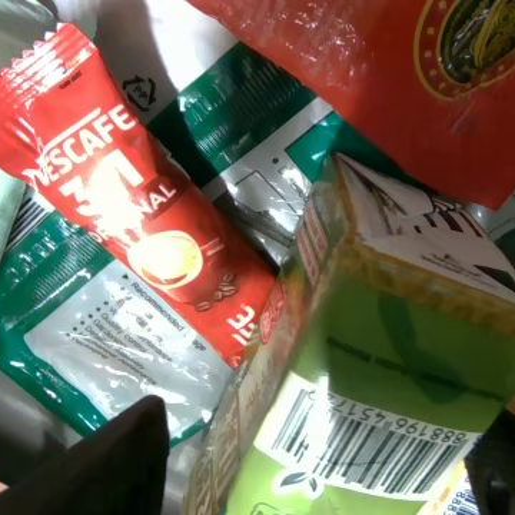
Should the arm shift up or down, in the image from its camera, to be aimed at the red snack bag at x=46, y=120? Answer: up
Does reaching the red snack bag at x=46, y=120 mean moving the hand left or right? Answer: left
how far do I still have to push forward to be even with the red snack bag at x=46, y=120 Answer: 2.6 centimetres
